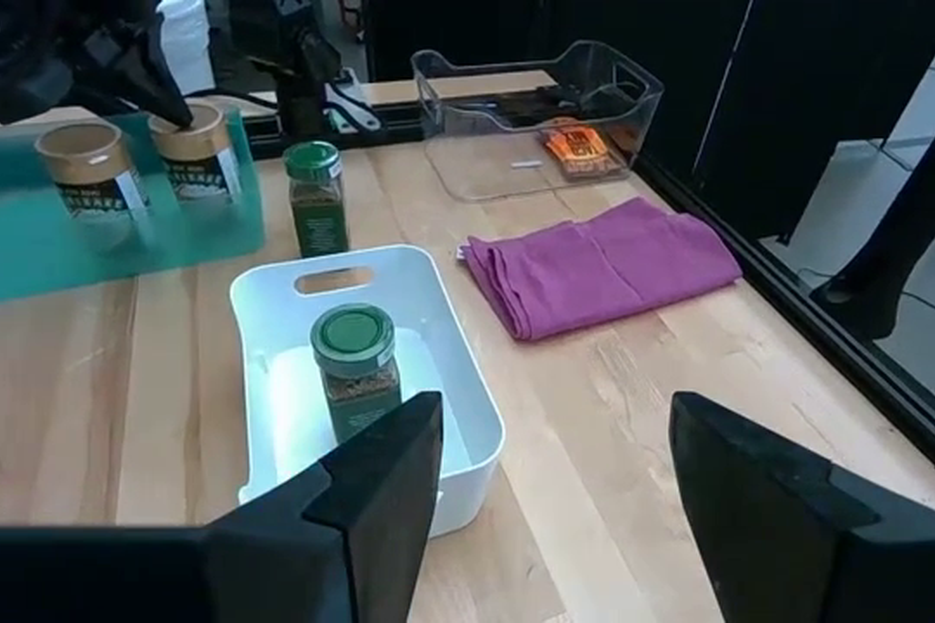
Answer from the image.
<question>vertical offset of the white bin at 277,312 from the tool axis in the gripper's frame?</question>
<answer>down 8.5 cm</answer>
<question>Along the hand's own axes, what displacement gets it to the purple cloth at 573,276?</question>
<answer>right 5.5 cm, down 8.9 cm, forward 39.5 cm</answer>
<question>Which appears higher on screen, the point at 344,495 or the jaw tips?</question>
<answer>the jaw tips</answer>
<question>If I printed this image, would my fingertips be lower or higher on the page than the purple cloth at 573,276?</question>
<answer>lower</answer>
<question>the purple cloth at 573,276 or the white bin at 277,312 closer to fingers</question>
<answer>the white bin</answer>
